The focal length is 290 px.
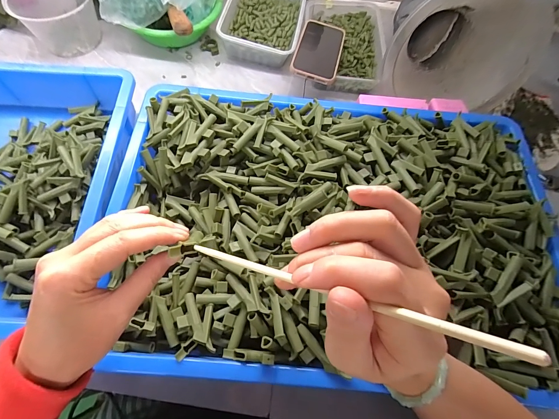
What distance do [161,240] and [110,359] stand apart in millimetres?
155

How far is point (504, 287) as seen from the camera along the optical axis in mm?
329

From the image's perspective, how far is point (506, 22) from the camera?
1.637 ft

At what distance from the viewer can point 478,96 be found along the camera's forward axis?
0.528 metres

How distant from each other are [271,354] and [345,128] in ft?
0.961

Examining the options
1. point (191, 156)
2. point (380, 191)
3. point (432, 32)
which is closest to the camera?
point (380, 191)

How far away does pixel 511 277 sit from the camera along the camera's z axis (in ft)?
1.076

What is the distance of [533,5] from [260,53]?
0.435 meters

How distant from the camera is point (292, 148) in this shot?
15.00 inches

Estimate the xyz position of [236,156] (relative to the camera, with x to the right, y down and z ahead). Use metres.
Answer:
(-0.063, -0.077, 0.412)

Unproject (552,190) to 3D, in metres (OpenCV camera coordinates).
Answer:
(0.470, -0.036, 0.547)

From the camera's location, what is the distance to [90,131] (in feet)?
1.450

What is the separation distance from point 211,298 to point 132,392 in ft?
0.496

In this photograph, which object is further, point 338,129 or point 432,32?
point 432,32

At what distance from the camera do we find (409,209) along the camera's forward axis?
0.571ft

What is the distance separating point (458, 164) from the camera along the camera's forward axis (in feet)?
1.312

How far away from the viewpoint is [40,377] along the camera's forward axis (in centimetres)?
19.0

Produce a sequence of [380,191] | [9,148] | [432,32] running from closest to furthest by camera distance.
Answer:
[380,191]
[9,148]
[432,32]

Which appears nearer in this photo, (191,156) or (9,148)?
(191,156)

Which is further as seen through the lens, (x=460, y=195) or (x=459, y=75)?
(x=459, y=75)

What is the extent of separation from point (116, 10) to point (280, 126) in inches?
14.33

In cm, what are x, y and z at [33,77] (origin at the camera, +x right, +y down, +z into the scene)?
(-39.3, -21.1, 43.1)

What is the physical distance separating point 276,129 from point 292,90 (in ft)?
0.949
